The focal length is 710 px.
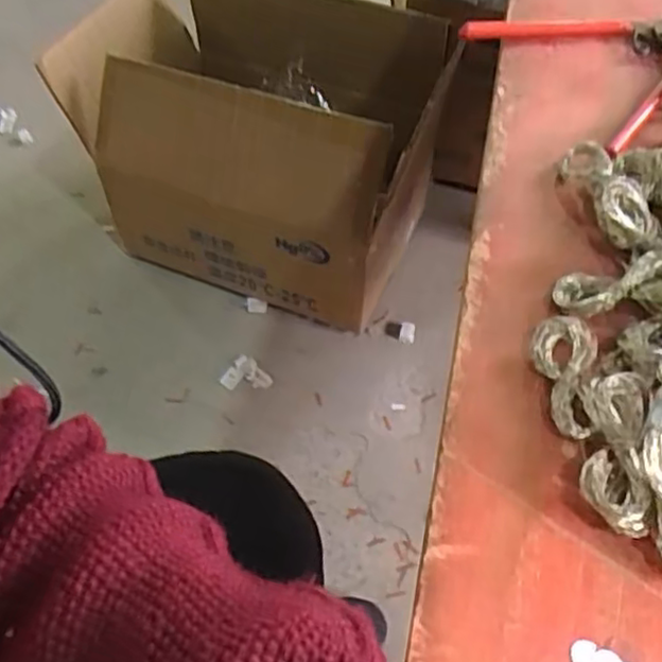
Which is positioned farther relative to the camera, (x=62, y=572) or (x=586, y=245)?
(x=586, y=245)

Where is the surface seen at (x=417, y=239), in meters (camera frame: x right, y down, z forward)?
(0.130, -0.139, 1.076)

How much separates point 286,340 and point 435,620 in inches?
29.98

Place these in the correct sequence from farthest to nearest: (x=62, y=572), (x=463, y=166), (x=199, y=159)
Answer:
(x=463, y=166), (x=199, y=159), (x=62, y=572)

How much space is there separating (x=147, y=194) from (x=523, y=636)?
0.814 m

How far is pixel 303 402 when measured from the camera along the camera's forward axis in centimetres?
93.5

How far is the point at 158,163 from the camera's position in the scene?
35.64 inches

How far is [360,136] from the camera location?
29.85 inches

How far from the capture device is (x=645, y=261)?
0.313 m

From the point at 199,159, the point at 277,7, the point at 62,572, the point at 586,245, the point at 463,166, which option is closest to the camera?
the point at 62,572

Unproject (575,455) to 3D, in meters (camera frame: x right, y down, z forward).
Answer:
(0.096, 0.049, 0.282)

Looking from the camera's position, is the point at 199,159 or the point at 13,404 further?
the point at 199,159

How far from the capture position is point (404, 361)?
3.162 ft

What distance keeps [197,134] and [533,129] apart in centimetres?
54.8

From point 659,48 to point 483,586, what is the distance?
0.360 meters

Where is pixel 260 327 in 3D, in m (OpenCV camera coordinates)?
(-0.098, -0.005, 0.983)

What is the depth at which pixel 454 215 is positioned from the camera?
45.18 inches

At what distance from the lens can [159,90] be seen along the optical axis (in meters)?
0.855

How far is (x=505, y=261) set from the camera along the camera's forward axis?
0.346 metres

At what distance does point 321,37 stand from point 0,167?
0.649 m

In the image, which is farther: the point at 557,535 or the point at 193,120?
the point at 193,120

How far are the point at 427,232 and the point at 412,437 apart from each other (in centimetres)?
35.1

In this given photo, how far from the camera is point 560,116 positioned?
1.357 ft
